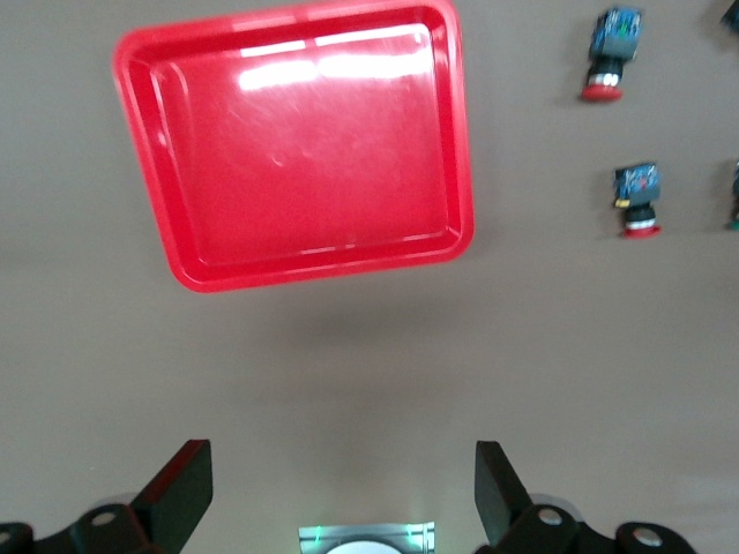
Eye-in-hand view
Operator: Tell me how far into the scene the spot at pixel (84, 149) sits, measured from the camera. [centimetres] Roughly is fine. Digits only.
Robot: 47
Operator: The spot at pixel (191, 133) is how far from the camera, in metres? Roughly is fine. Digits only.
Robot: 0.46
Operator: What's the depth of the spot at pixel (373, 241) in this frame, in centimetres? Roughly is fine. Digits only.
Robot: 50
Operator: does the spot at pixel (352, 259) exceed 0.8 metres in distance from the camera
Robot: No
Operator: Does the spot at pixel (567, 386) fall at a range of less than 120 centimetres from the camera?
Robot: Yes
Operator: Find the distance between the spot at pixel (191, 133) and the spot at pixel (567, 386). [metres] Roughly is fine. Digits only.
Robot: 0.53
